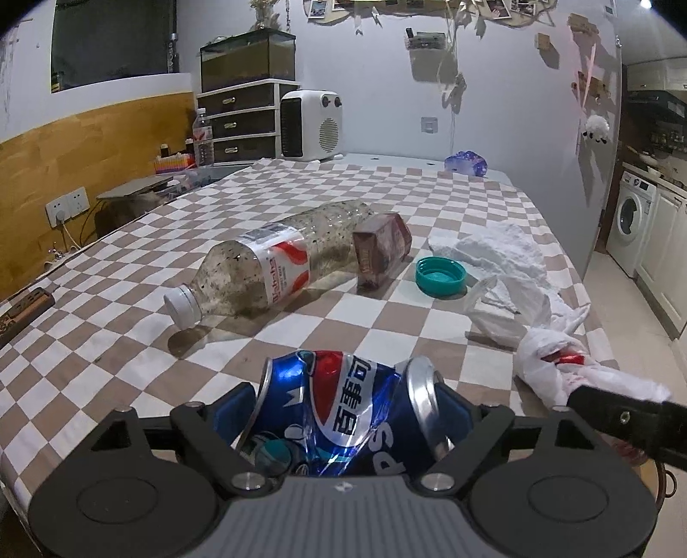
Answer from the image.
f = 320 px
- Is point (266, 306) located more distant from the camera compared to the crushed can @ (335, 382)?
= Yes
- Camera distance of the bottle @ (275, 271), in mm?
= 254
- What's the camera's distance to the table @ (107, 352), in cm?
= 22.4
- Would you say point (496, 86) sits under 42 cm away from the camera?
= No
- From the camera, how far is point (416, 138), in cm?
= 96.4
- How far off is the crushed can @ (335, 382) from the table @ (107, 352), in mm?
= 223
